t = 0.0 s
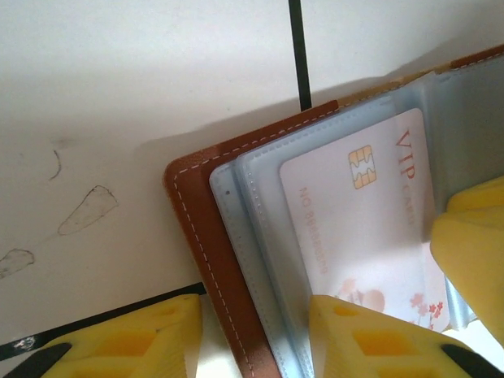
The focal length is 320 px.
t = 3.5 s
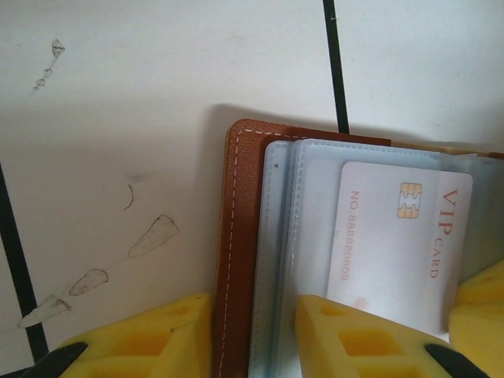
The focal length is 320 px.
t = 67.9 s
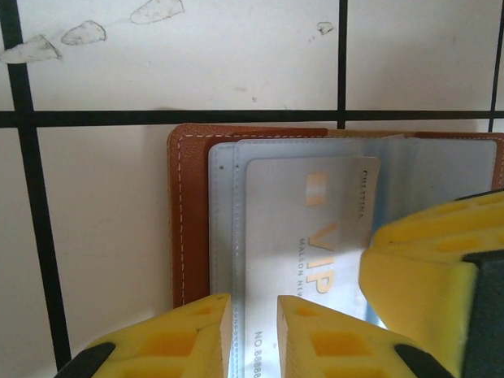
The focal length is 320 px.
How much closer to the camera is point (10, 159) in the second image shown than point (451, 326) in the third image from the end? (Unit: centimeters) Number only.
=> 4.4
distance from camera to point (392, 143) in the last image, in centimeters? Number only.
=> 12.2
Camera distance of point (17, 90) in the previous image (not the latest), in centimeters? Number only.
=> 7.9
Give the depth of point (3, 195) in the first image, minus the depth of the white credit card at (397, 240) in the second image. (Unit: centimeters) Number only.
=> -2.8
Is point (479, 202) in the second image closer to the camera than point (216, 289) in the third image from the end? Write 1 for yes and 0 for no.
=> 0
